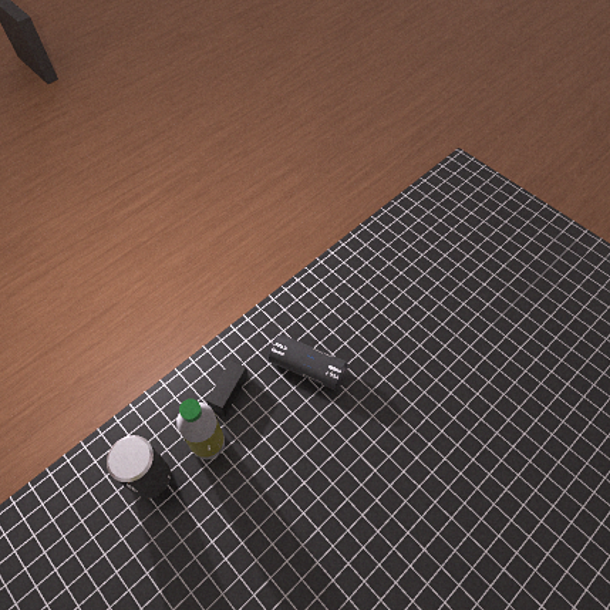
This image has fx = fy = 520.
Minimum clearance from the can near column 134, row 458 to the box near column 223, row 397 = 110 millimeters
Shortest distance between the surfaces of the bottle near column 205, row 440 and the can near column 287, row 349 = 141 millimeters
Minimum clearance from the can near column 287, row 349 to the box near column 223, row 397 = 42 millimeters
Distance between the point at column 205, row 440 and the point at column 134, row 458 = 102 millimeters
